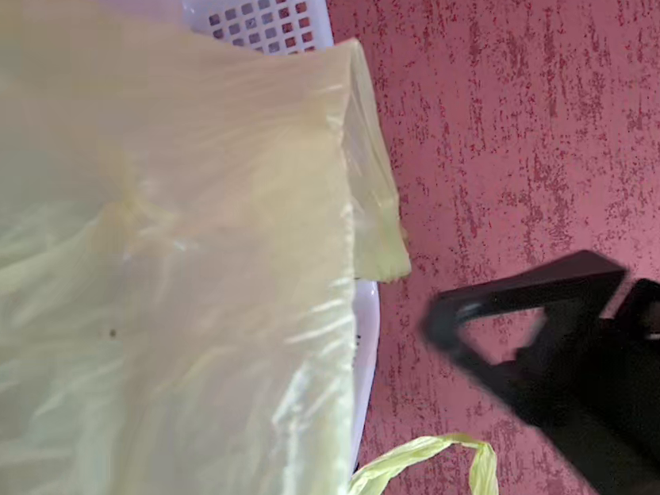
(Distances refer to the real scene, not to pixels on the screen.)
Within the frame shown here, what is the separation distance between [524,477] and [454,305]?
2.218 feet

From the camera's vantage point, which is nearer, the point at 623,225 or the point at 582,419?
the point at 582,419

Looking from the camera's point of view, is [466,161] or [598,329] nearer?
[598,329]

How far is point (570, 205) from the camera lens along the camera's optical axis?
69.9 cm

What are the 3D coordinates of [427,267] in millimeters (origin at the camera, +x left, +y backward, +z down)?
(-127, -749, 29)

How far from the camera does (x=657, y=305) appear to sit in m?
0.20

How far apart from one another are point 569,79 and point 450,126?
13.8 cm

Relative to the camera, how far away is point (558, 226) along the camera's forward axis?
70.5 centimetres

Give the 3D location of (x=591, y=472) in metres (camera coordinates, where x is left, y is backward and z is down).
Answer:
(-0.089, -0.191, 0.074)

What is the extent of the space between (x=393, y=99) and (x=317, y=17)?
305mm

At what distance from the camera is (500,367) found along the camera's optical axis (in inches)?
8.08

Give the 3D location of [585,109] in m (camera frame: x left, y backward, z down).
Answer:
(-0.295, -0.685, -0.149)

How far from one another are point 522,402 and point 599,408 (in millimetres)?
30

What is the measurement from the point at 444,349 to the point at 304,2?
34.4cm

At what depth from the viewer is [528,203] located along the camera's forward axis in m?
0.71

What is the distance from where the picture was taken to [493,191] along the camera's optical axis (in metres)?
0.72

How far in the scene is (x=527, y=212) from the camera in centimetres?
71.2

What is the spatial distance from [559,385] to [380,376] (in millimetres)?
588

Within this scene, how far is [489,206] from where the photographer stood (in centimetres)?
72.2

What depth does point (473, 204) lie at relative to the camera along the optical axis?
0.73 metres
